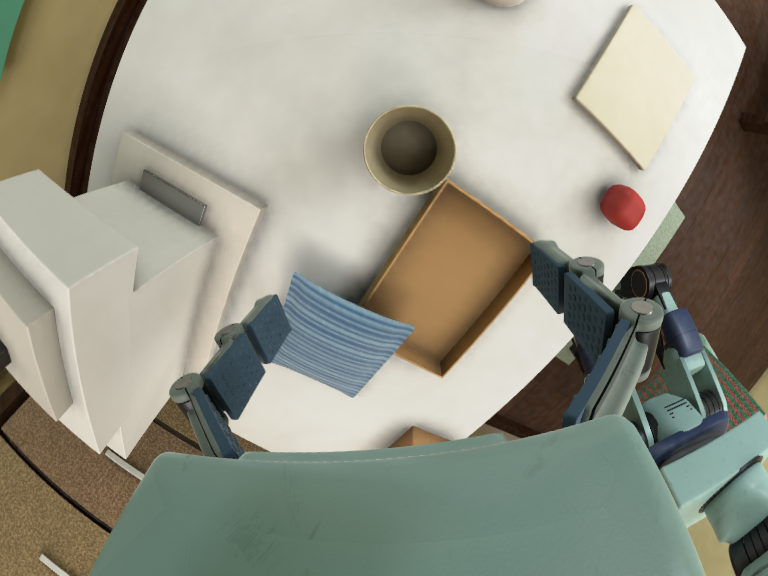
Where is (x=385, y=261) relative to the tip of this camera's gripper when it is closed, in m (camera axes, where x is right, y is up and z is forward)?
(-0.008, 0.034, 0.237)

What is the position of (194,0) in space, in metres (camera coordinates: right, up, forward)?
(-0.252, 0.382, 0.258)

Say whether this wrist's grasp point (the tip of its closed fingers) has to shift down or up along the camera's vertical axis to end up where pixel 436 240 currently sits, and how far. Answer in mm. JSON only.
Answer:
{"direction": "up", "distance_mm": 58}

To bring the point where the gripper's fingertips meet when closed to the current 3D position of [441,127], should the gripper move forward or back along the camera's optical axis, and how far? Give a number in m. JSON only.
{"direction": "forward", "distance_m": 0.088}

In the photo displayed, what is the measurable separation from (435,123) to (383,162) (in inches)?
3.28

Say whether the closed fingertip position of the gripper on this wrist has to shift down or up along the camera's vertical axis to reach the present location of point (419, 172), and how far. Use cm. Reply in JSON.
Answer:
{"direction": "up", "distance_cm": 13.0}

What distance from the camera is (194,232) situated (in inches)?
13.87

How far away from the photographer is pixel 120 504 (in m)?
0.419

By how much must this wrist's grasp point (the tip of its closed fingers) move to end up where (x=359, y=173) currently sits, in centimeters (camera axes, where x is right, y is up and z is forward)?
(-3.8, 13.3, 19.1)

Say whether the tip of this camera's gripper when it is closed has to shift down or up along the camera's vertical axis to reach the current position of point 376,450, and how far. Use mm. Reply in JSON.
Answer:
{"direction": "down", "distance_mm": 29}

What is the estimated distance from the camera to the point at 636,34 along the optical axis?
230mm

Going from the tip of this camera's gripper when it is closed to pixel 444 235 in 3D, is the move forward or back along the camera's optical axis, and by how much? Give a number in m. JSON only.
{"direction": "forward", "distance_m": 0.213}

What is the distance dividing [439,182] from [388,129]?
121 mm

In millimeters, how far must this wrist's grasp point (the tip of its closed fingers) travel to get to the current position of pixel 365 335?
222

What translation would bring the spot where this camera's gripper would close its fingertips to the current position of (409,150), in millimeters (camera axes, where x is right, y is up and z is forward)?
(18, 153, 168)

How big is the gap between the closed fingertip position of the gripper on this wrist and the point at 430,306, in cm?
26.2

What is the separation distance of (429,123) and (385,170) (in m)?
0.066

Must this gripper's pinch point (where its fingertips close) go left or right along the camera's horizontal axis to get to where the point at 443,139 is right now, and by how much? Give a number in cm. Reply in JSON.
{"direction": "right", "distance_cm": 4.6}

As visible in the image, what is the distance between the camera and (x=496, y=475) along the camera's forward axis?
3.7 centimetres

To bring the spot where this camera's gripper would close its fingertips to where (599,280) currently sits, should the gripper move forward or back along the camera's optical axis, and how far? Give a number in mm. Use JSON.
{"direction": "back", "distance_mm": 58}
